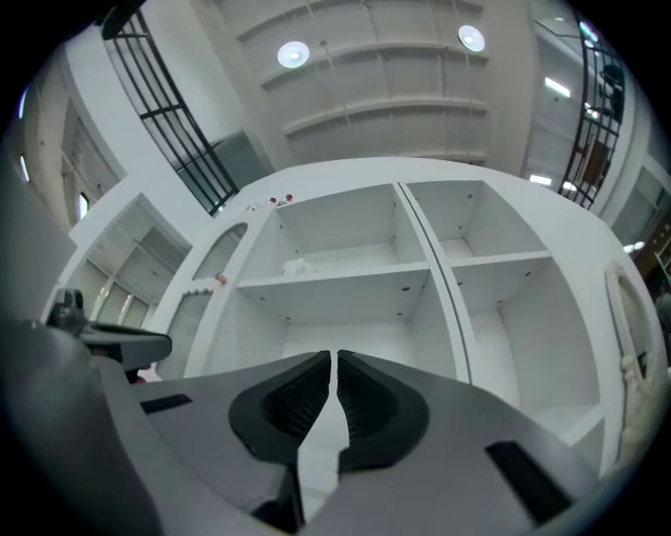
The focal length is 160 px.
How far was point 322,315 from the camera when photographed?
16.42 inches

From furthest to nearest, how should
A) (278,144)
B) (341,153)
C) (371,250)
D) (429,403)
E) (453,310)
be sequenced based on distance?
1. (341,153)
2. (278,144)
3. (371,250)
4. (453,310)
5. (429,403)

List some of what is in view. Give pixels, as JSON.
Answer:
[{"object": "black railing", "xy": [173, 130]}]

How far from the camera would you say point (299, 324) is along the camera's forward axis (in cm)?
49.6

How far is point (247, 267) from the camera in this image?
0.369m

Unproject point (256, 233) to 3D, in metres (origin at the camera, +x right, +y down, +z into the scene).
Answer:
(-0.227, -0.106, 0.420)

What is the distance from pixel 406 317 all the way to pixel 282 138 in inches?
201.24

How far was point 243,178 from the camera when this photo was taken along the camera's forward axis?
3498mm

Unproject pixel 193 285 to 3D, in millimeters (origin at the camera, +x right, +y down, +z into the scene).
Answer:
(-415, 42, 370)

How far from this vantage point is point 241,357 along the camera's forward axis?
0.303 m

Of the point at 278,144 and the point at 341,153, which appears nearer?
the point at 278,144

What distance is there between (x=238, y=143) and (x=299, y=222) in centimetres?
419.4

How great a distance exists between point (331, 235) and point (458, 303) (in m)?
0.492

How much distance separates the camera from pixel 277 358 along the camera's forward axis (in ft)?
1.402

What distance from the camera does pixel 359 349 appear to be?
414mm

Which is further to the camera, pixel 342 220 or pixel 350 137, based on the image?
pixel 350 137

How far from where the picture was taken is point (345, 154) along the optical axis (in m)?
3.902

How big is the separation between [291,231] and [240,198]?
1.840 metres
